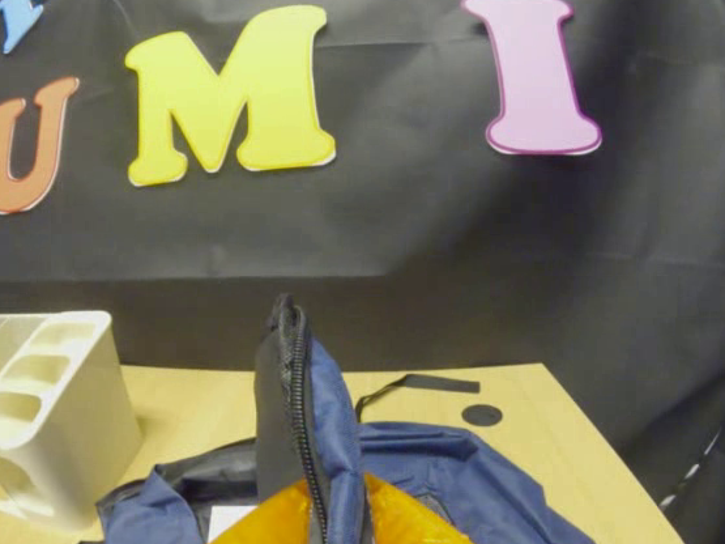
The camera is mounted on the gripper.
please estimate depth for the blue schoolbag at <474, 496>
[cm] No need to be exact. 33 cm
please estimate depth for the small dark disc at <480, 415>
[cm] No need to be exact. 54 cm
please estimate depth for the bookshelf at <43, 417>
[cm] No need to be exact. 27 cm
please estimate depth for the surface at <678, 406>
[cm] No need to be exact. 56 cm
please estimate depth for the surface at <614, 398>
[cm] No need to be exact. 60 cm
